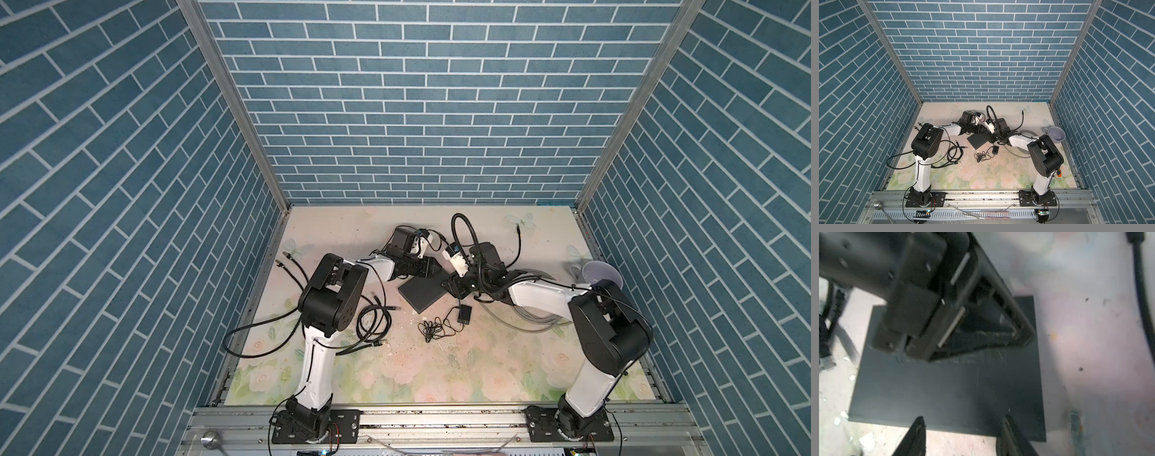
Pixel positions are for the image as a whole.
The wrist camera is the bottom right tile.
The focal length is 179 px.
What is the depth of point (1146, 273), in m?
0.160
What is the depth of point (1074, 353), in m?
0.153
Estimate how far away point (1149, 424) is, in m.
0.127
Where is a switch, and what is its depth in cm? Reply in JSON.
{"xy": [950, 390], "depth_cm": 15.8}
